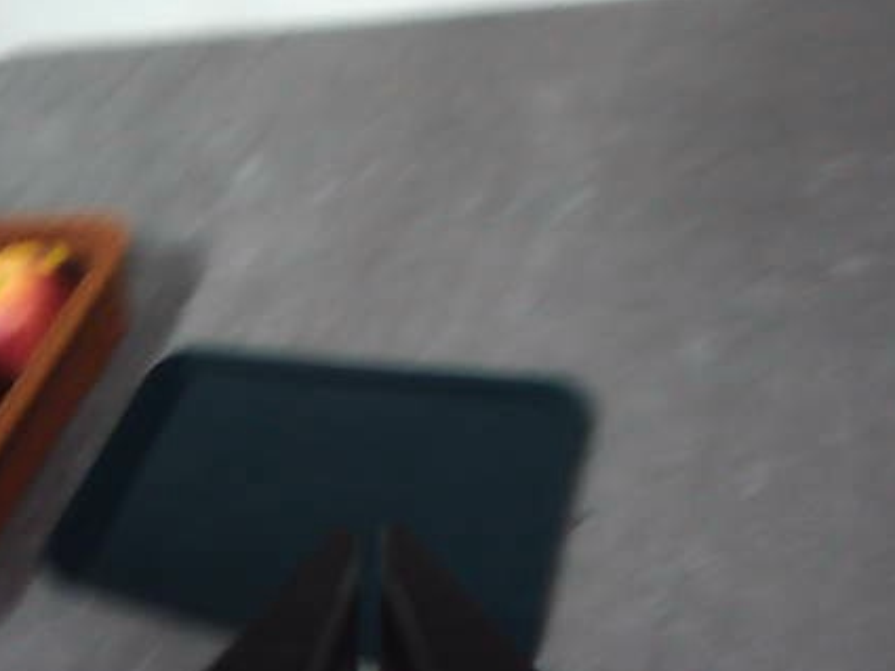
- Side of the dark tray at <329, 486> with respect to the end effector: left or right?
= left
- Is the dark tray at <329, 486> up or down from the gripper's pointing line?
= down
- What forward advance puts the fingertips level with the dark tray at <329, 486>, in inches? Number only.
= 12.2
